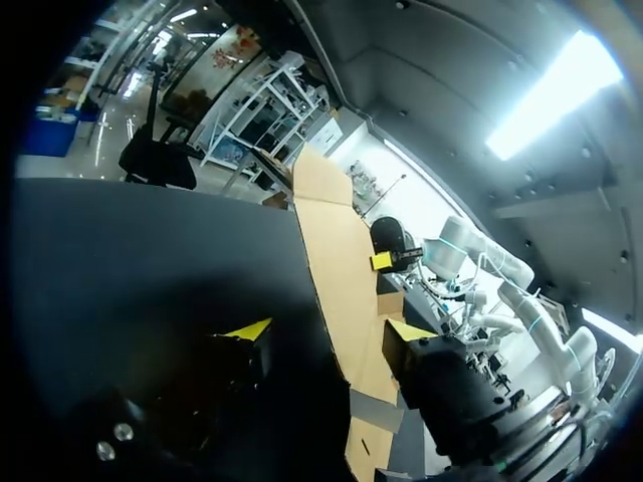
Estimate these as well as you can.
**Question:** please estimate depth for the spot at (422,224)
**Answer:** 178.2 inches.

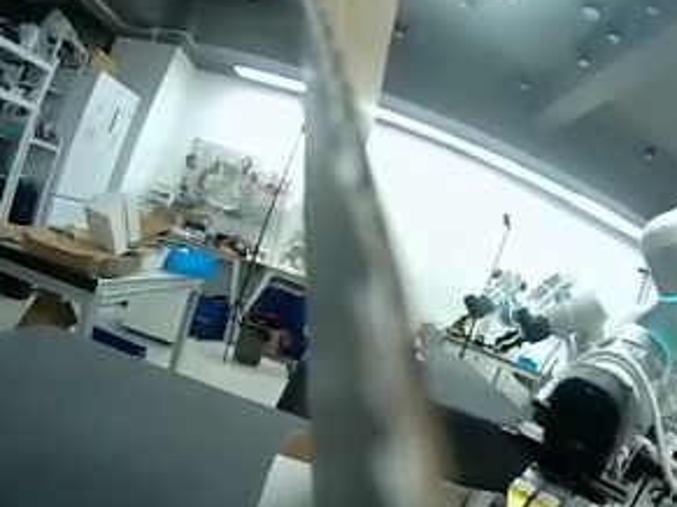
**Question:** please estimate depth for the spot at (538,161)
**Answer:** 183.1 inches.

